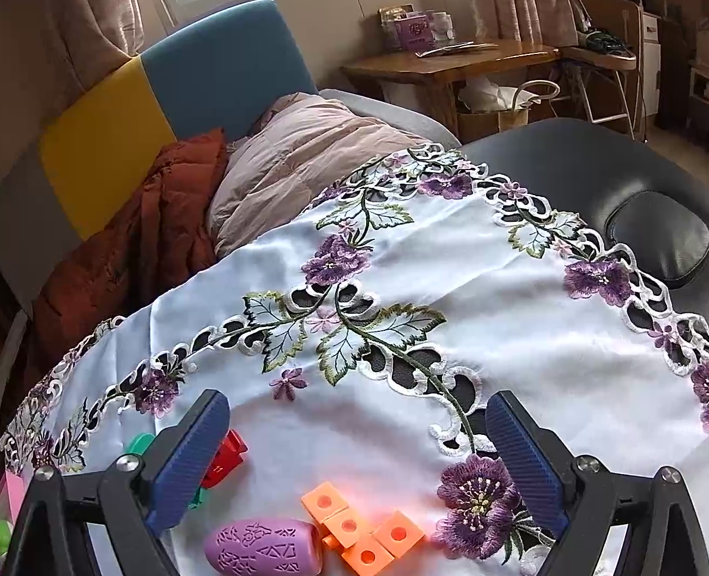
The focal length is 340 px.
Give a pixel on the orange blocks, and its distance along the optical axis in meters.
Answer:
[362, 529], 0.139 meters

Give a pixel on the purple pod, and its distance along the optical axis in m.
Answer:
(264, 550), 0.134 m

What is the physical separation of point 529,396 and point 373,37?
125.9 centimetres

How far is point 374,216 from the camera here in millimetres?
335

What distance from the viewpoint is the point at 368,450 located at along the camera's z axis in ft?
0.613

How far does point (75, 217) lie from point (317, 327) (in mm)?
846

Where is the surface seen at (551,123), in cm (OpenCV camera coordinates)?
(29.6, -25.0, 39.8)

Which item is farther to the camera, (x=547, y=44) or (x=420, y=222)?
(x=547, y=44)

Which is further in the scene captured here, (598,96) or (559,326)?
(598,96)

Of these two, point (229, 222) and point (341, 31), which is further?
point (341, 31)

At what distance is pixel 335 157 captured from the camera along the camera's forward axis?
0.454 m

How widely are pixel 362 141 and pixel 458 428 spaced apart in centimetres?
41.3

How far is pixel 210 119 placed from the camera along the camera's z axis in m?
0.694

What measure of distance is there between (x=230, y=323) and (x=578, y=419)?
0.287 meters

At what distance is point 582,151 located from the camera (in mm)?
333

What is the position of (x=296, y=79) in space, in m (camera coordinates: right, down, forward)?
(-0.149, -0.532, 0.729)

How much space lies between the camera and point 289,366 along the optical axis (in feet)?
0.799

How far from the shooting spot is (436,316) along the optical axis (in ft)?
0.778

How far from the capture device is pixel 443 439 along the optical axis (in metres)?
0.178
